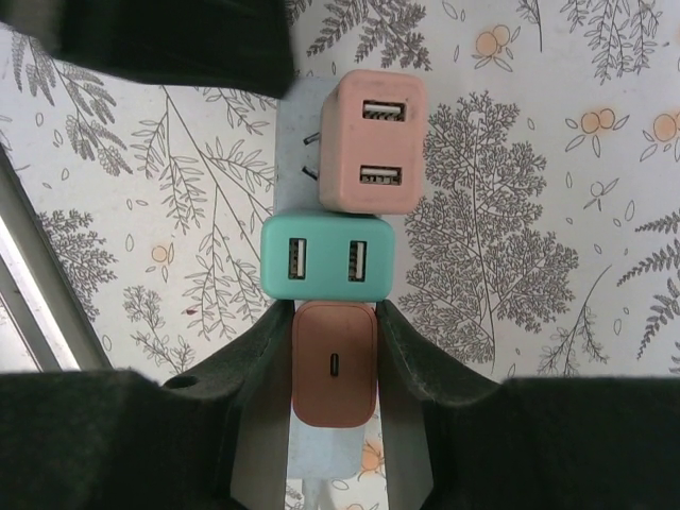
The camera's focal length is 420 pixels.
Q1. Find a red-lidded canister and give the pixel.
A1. No red-lidded canister in view, so I can't say.

